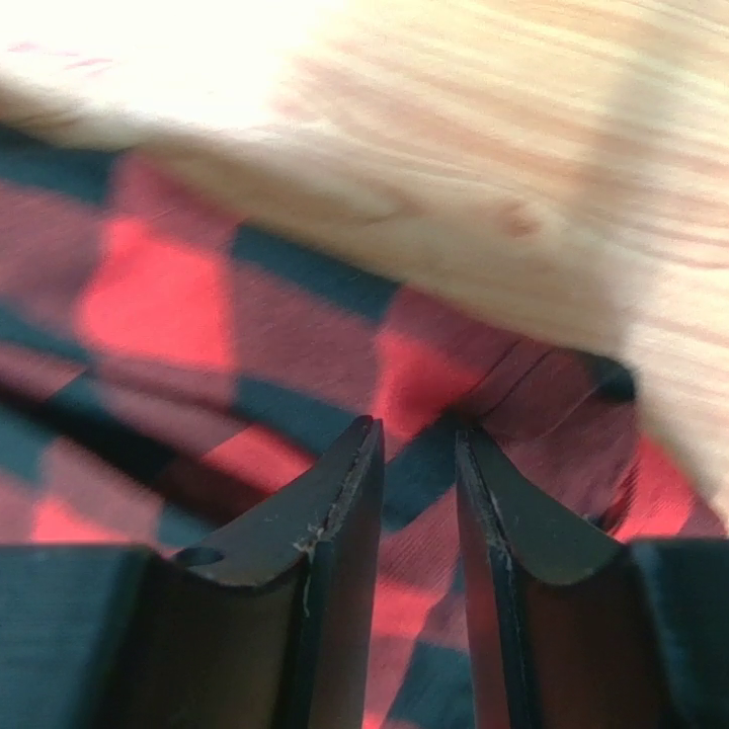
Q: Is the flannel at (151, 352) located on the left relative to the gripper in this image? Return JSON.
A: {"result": true}
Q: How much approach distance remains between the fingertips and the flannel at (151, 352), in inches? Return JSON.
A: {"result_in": 1.1}
